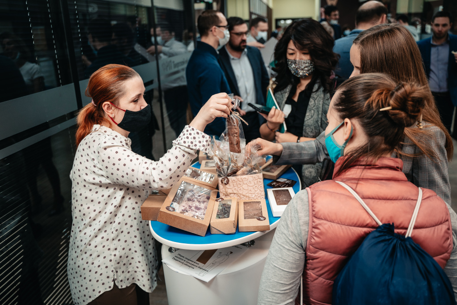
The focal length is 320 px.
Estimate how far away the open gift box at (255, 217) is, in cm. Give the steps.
Opposite edges: (253, 199), (253, 231)
Real span ≈ 15.7 cm
Span in pixels = 231 - 199 = 32 px
Depth = focal length * real span / span in pixels = 320 * 15.7 / 32 = 157.0 cm
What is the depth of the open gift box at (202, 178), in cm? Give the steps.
Opposite edges: (185, 171), (217, 182)
Real span ≈ 20.4 cm
Span in pixels = sqrt((217 - 185)^2 + (182 - 171)^2) = 34 px
Depth = focal length * real span / span in pixels = 320 * 20.4 / 34 = 192.0 cm
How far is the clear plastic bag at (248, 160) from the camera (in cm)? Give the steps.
Opposite edges: (252, 145), (252, 174)
Real span ≈ 16.5 cm
Span in pixels = 174 - 145 = 29 px
Depth = focal length * real span / span in pixels = 320 * 16.5 / 29 = 182.1 cm
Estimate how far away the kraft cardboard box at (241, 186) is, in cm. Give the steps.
Opposite edges: (219, 190), (263, 186)
Real span ≈ 24.4 cm
Span in pixels = sqrt((263 - 219)^2 + (190 - 186)^2) = 44 px
Depth = focal length * real span / span in pixels = 320 * 24.4 / 44 = 177.5 cm
